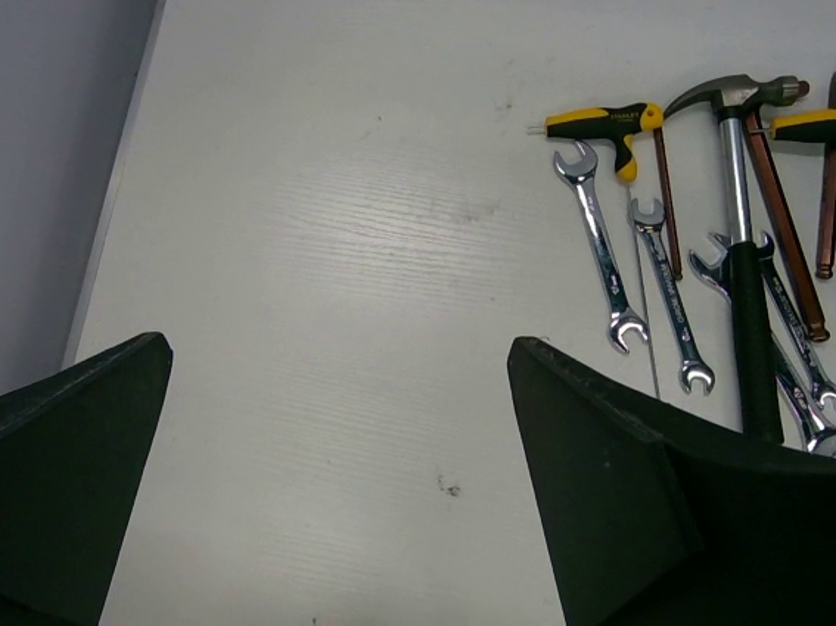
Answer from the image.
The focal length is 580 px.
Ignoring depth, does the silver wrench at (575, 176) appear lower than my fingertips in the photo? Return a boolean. False
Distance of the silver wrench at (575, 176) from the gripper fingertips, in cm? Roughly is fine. About 31cm
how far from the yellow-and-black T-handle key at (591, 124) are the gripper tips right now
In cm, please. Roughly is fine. About 32cm
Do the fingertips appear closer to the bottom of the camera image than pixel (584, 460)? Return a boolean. False
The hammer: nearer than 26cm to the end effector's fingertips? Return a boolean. False
